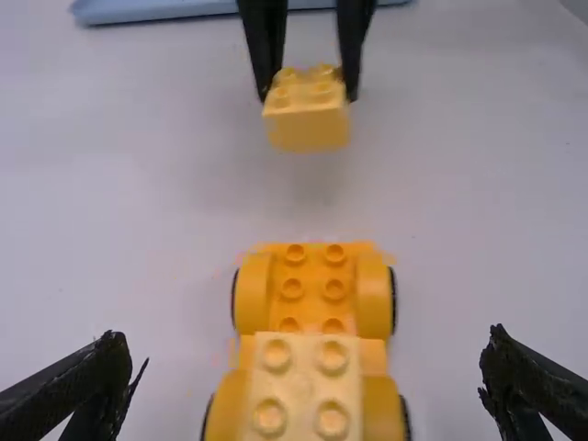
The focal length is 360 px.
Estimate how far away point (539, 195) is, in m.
0.186
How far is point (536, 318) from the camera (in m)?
0.145
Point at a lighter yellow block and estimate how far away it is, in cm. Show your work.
Pixel: (305, 390)
Edges: (250, 386), (361, 386)
Size in pixels = 361 - 250 = 111 px
Actual size ≈ 3.1 cm
Depth = focal length * actual size / size in pixels = 360 * 3.1 / 111 = 10.1 cm
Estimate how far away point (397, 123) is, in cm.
23.3
